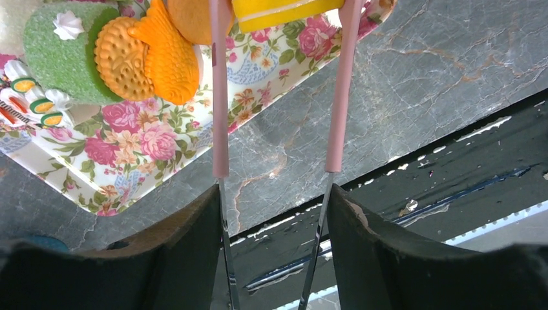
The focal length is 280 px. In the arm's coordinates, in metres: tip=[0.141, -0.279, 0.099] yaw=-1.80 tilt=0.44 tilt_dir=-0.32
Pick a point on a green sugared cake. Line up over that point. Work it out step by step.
Green sugared cake: at (59, 59)
Spot straight below the gripper: (270, 131)
Error right in the image ≈ -0.113 m
Error up in the image ≈ 0.064 m
Image right, in the arm's axes = (cos(yaw), sin(yaw)) = (cos(-1.80), sin(-1.80)) = (-0.227, -0.974)
Image up, in the arm's axes = (-sin(yaw), cos(yaw)) = (0.974, -0.227)
Move = error right × image right + error up × image up = -0.113 × (-0.227, -0.974) + 0.064 × (0.974, -0.227) = (0.088, 0.096) m
Target = tip + move = (0.141, -0.279) + (0.088, 0.096) = (0.229, -0.183) m
Distance to move = √(0.088² + 0.096²) = 0.130 m
Lined up to begin with (within 0.02 m)? 0.130 ≥ 0.02, so no
